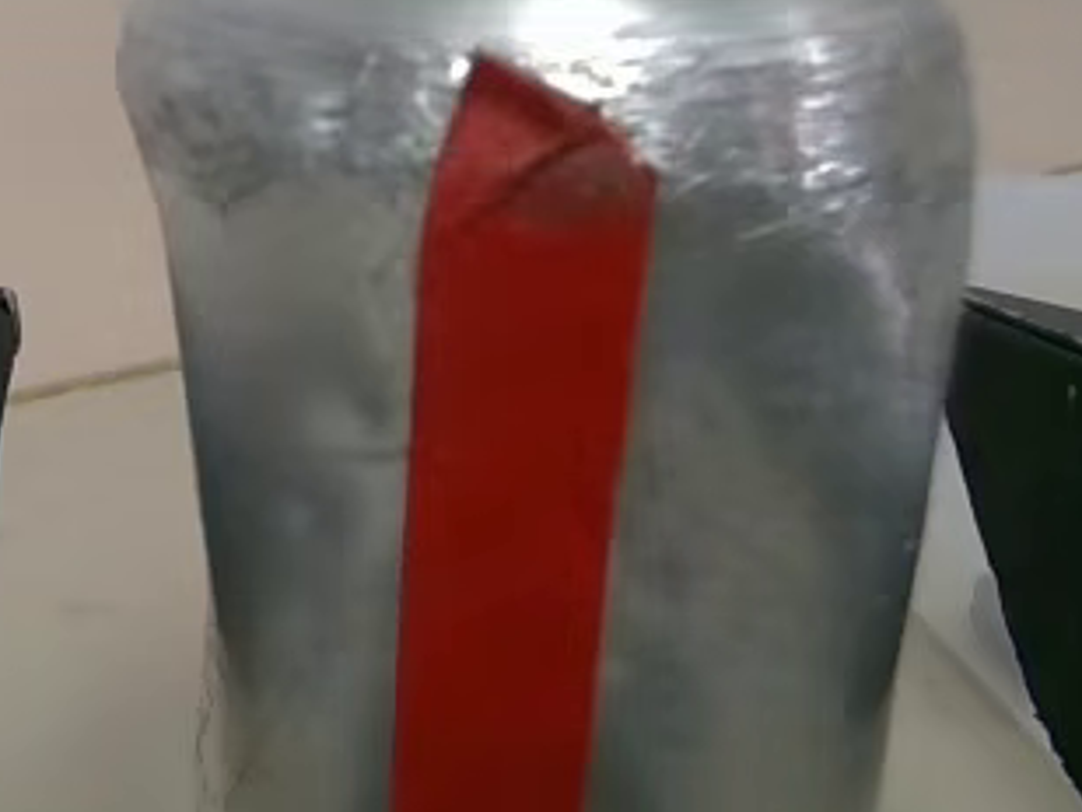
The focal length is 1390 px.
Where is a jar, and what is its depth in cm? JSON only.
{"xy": [548, 474], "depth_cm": 6.3}
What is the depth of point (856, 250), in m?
0.06
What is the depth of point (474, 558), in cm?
6.3
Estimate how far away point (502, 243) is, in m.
0.06
